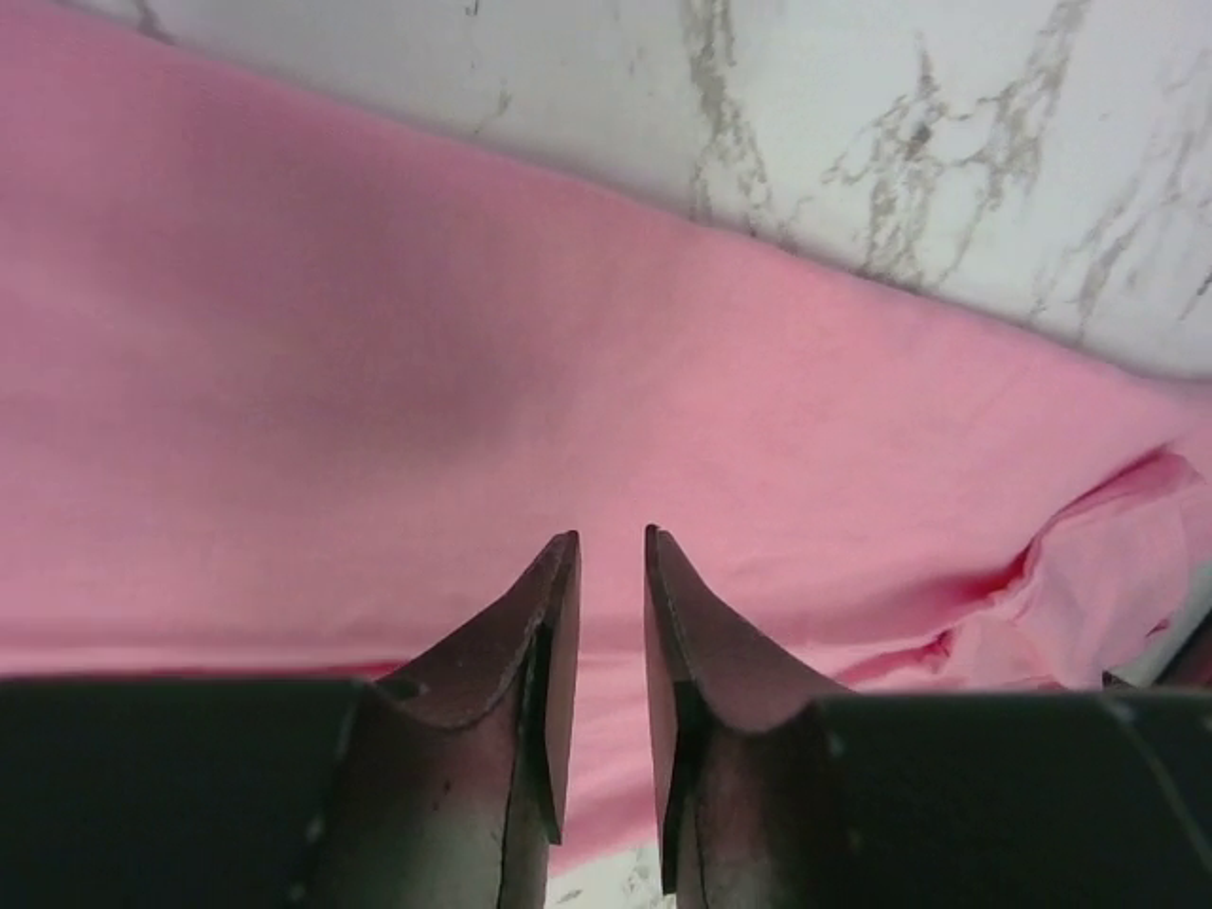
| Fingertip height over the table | 3.6 centimetres |
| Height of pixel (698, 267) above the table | 0.0 centimetres |
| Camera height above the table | 13.7 centimetres |
